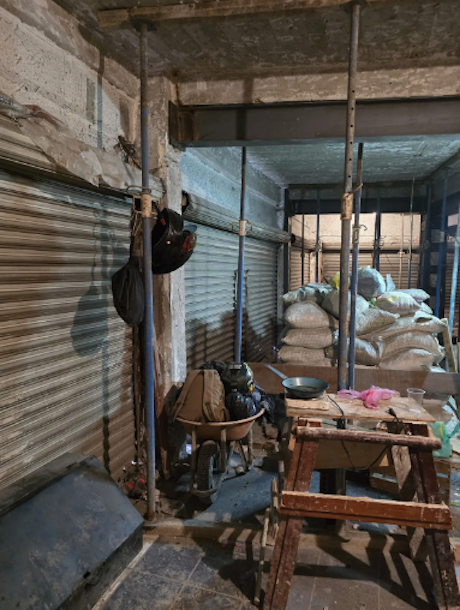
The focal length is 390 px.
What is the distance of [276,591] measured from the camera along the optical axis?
8.11 feet

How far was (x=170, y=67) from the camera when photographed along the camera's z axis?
148 inches

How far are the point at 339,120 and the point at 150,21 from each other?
1.88 metres

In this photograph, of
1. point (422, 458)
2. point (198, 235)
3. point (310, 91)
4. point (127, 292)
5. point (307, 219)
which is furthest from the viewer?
point (307, 219)

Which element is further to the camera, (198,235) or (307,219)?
(307,219)

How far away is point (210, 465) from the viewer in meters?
3.58

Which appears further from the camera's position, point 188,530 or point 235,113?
point 235,113

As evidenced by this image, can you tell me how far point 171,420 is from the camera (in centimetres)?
407

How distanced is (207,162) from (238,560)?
176 inches

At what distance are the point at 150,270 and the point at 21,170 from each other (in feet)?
3.66

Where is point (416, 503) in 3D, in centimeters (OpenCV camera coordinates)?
(112, 119, 236)

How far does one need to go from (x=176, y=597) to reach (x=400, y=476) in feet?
5.80

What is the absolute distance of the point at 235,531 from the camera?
3.22 m

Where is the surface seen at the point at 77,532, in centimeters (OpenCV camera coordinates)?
(-97, 145, 252)

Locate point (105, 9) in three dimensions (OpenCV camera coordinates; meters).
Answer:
(-0.90, -2.13, 2.84)

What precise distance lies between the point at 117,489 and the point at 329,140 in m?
3.63

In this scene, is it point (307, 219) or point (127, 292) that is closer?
point (127, 292)

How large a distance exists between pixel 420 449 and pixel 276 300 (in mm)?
6882

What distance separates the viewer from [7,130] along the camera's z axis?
87.9 inches

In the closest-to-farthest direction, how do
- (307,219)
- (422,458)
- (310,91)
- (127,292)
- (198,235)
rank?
(422,458) → (127,292) → (310,91) → (198,235) → (307,219)

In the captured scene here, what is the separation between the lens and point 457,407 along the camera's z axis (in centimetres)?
555

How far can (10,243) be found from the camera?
2.50m

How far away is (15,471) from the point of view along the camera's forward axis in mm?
2602
